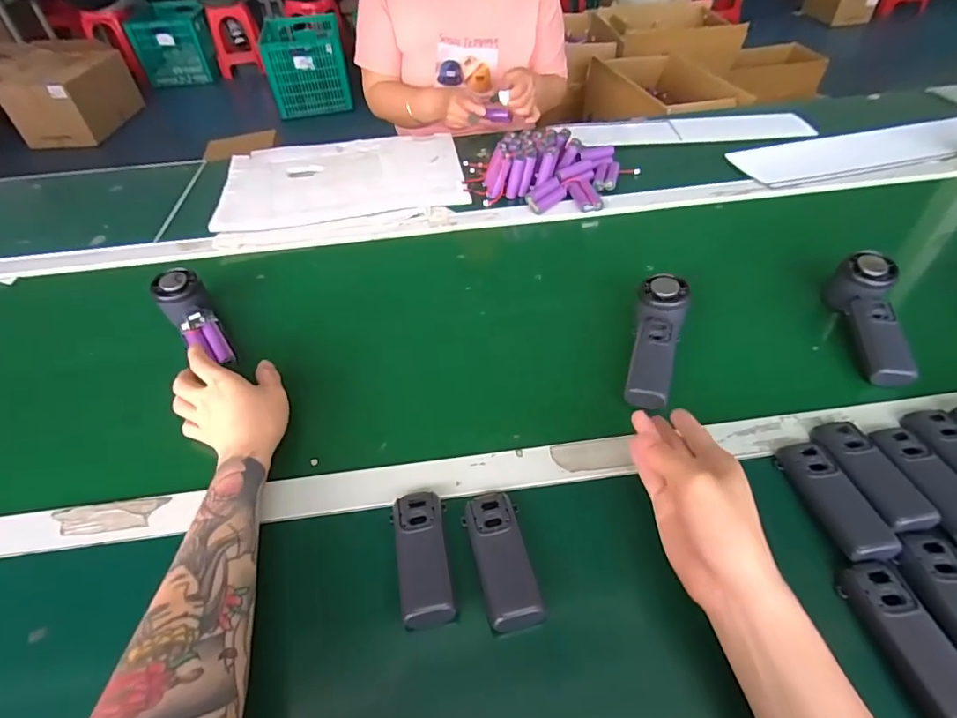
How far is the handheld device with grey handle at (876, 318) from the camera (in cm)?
54.9
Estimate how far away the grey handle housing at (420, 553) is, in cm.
40.5
